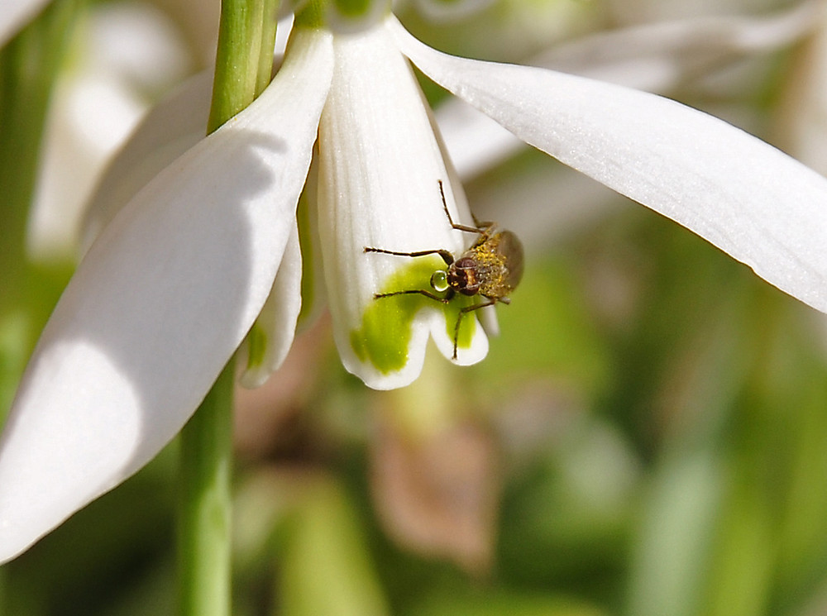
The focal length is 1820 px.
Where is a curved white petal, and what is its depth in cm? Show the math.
Position in the image: (383, 214)
Edges: (368, 33), (398, 385)
Size in pixels = √((398 − 368)² + (385 − 33)²) = 353 px
Physical size ≈ 1.0 cm
Depth = focal length × physical size / size in pixels = 1820 × 1.0 / 353 = 5.2 cm
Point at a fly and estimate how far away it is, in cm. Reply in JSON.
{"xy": [470, 269], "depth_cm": 5.4}
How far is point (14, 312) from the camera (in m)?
0.07
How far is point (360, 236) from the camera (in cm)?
5.2
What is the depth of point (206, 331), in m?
0.05
